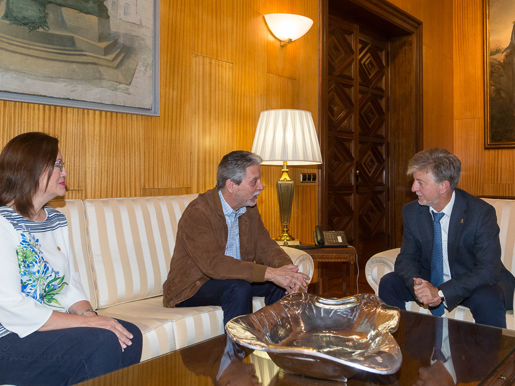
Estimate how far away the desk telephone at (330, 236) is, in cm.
345.7
